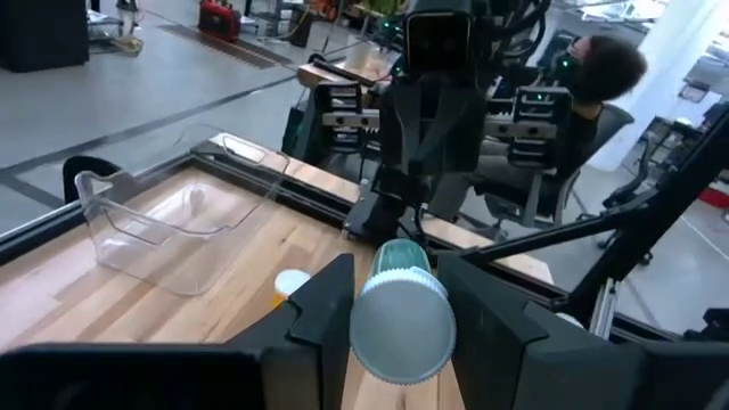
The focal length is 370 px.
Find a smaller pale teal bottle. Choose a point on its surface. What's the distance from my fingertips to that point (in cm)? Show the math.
Where the fingertips would meet: pixel (401, 272), depth ≈ 11.0 cm
Smaller pale teal bottle: pixel (401, 320), depth ≈ 8.6 cm
Forward = object depth - fingertip depth = 8.6 - 11.0 = -2.4 cm
Right of the fingertips ≈ -0.2 cm
Down from the fingertips ≈ 0.7 cm
Distance = sqrt(forward^2 + right^2 + down^2) = sqrt((-2.4)^2 + (-0.2)^2 + 0.7^2) = 2.5 cm
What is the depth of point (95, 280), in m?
0.415
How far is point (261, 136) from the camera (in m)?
2.891
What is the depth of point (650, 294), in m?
2.639
